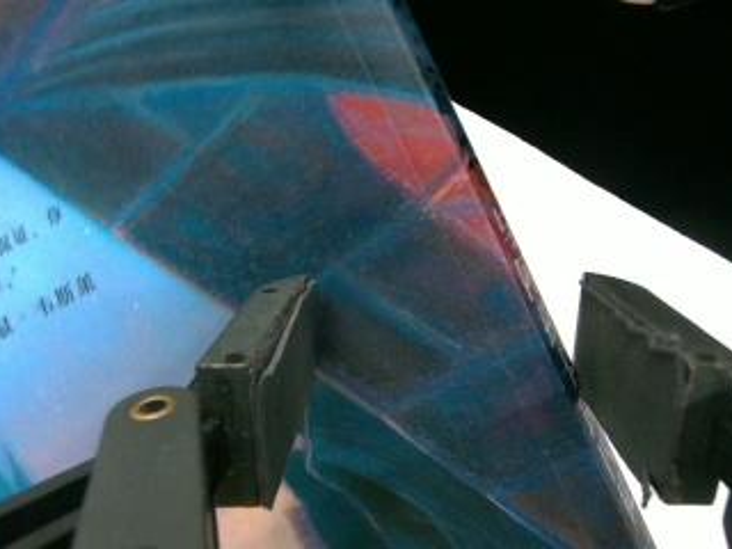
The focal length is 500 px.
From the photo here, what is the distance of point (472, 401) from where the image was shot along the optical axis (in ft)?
0.28

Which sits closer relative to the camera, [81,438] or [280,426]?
[280,426]

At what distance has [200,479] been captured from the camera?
0.210 ft

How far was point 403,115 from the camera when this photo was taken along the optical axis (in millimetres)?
81

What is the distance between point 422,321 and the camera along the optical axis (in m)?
0.09

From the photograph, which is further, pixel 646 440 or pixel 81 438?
pixel 81 438

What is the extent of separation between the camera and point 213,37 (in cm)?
8.9

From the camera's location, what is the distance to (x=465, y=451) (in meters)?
0.09

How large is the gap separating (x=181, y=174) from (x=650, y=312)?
0.316 feet

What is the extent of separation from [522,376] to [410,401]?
0.02 m

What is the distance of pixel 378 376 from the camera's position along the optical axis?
0.09 metres

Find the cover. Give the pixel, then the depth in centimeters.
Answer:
(264, 172), 9.2 centimeters

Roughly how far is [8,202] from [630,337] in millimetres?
153

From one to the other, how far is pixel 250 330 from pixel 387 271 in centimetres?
2.7

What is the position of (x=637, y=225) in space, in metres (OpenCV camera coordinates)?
(0.212, -0.039, 0.372)

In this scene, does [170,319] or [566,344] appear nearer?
[170,319]

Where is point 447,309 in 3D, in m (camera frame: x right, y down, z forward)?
(0.014, 0.006, 0.084)

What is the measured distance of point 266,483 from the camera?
0.275 ft
